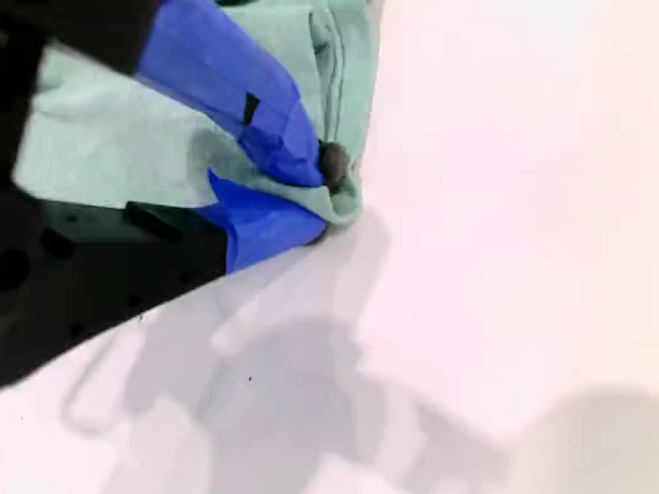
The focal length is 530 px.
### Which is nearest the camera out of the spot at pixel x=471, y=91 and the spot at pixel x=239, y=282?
Closer: the spot at pixel x=471, y=91

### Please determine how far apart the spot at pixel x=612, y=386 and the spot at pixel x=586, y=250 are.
My estimate is 3.1 centimetres.

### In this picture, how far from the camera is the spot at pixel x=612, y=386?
Somewhere near 11.0 centimetres.

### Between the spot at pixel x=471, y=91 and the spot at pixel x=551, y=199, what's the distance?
I get 3.8 centimetres.

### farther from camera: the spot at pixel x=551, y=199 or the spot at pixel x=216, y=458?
The more distant is the spot at pixel x=216, y=458.

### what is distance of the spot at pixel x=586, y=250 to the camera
11.5 centimetres, roughly.

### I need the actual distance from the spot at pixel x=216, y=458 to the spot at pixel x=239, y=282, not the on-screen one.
They're about 5.5 centimetres apart.

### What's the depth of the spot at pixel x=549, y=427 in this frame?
Looks like 11.6 centimetres.

